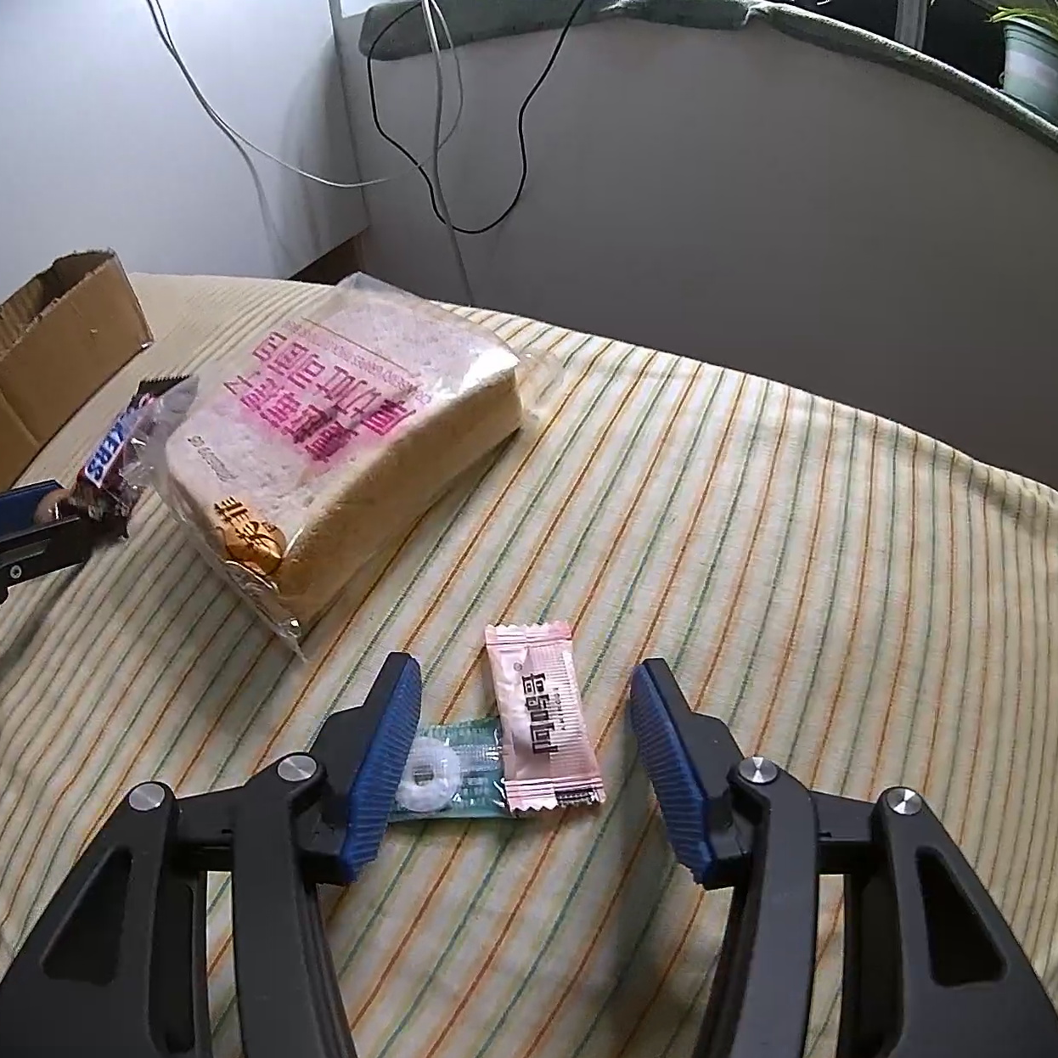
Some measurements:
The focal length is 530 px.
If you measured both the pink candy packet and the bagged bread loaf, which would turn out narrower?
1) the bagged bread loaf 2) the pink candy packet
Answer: 2) the pink candy packet
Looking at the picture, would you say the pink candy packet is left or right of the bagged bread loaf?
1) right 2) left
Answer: 1) right
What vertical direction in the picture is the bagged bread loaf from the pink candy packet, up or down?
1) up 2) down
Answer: 1) up
